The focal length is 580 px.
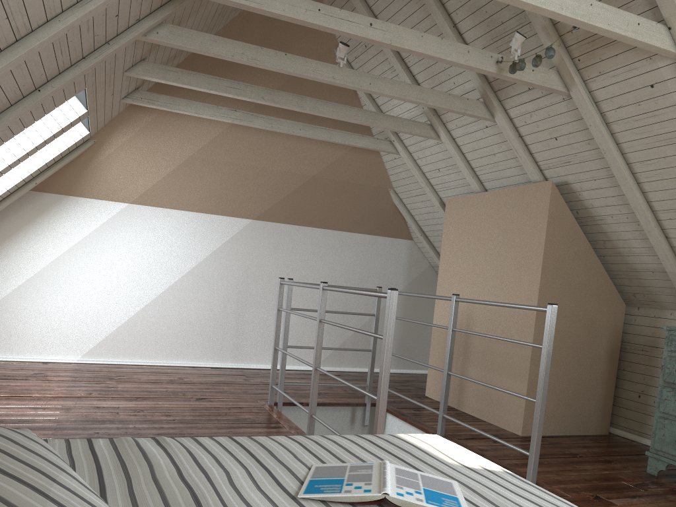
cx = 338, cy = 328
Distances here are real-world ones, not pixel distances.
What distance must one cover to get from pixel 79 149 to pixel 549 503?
13.7 ft

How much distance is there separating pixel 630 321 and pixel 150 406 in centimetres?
309

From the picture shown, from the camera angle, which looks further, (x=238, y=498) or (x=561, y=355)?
(x=561, y=355)

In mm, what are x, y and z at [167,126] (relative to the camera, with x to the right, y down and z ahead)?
(-1260, -1495, 4286)

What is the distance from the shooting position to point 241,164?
15.2 ft

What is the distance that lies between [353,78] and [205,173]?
1.89m

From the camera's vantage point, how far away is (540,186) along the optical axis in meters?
3.51

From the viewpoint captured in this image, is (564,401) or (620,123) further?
(564,401)

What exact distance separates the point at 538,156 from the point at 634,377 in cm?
156

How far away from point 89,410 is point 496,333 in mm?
2525

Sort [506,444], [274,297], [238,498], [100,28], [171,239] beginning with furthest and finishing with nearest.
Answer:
[274,297], [171,239], [506,444], [100,28], [238,498]

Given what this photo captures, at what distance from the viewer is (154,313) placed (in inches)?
189

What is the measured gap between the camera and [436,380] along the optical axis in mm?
4462

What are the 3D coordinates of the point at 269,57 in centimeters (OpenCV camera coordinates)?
(-35, -137, 292)

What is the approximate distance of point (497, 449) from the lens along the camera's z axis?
3.18m

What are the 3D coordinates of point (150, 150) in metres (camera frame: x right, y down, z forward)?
(-1.41, -1.34, 4.38)

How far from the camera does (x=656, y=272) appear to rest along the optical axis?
11.2ft

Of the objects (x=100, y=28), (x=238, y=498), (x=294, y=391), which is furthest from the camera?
(x=294, y=391)

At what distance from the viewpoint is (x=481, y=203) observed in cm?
405

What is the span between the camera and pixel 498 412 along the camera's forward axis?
148 inches

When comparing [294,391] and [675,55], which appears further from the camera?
[294,391]

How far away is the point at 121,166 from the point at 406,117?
2.18 meters

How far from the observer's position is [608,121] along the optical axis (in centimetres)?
290
